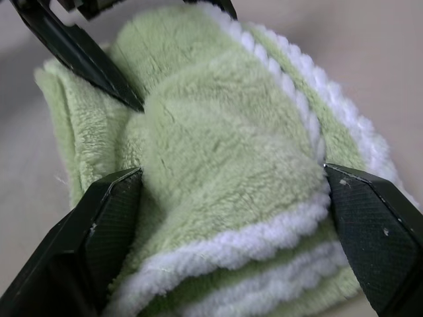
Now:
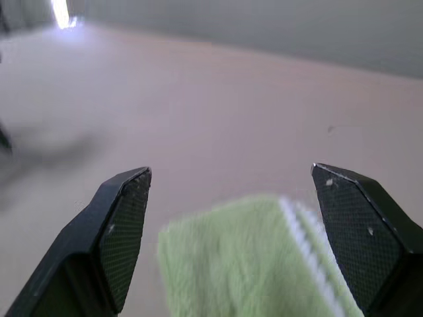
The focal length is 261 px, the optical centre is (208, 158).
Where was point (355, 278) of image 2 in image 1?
on the gripper
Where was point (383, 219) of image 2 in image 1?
on the gripper
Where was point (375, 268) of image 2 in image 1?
on the gripper
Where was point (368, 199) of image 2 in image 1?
on the gripper
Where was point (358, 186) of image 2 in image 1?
on the gripper
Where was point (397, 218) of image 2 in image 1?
on the gripper
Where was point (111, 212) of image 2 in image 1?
on the gripper
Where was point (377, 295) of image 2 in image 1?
on the gripper
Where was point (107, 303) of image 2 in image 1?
on the gripper
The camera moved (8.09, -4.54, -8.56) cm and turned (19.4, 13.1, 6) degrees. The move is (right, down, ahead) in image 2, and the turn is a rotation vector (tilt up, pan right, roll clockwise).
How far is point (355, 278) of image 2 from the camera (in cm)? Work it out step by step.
In image 1: it moves with the camera, so can't triangulate
Depth ≈ 7.3 cm
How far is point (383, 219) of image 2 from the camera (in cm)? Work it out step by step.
In image 1: it moves with the camera, so can't triangulate
Depth ≈ 6.3 cm
